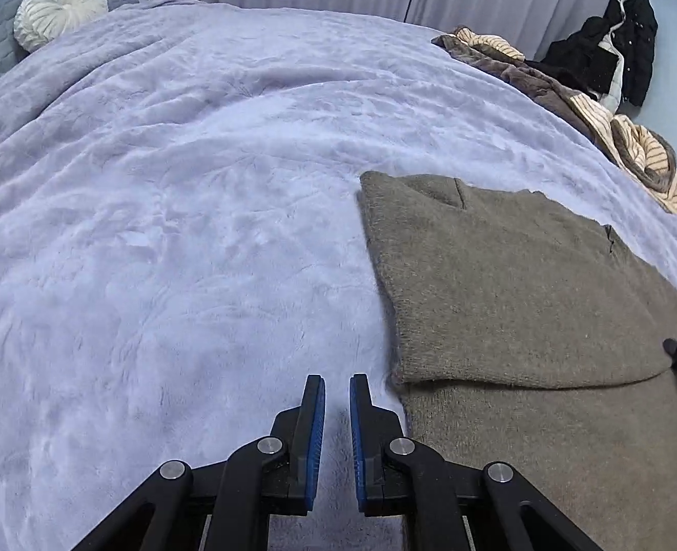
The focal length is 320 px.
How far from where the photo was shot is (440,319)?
0.169 metres

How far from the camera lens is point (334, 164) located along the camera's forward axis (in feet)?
0.826

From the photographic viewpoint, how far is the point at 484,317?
17.4 centimetres

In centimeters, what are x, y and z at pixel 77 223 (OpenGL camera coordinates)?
(-20.3, 4.6, -18.2)

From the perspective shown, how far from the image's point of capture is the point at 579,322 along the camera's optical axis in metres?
0.185

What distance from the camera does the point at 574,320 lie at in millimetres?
185

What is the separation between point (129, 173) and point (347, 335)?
231mm

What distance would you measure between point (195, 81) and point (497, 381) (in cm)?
48.2

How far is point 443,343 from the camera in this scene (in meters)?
0.159

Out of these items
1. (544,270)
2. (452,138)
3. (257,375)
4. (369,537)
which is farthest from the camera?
(452,138)

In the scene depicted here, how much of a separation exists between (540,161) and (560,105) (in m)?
0.374

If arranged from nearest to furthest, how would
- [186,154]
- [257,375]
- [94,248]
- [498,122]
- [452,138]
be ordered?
[257,375] → [94,248] → [186,154] → [452,138] → [498,122]

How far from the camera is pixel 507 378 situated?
0.490ft

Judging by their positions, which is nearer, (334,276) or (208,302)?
(208,302)

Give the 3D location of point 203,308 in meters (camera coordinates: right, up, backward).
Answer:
(-0.073, -0.017, -0.160)

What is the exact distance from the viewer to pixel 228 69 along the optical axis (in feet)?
1.262

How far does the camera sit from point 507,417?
0.448ft

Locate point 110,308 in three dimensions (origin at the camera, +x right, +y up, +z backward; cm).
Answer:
(-13.3, -1.6, -14.9)

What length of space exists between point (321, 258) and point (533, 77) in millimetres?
738

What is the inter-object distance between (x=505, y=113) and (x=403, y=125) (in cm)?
22.4

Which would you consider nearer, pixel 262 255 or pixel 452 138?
pixel 262 255

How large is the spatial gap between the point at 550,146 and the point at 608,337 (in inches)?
12.97

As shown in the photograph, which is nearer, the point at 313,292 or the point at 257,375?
the point at 257,375
